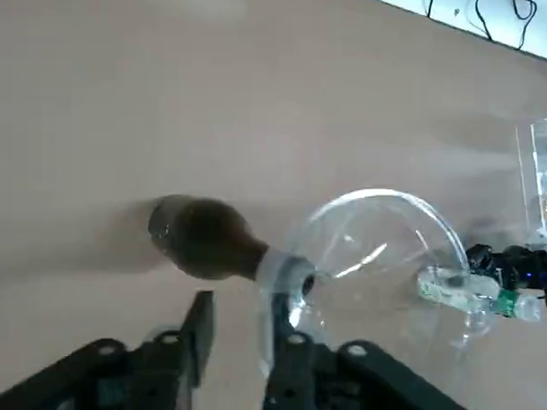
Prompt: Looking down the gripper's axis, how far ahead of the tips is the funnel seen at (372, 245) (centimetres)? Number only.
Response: 12.5

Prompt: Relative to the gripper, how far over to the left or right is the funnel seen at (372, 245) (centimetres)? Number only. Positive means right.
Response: 9.1

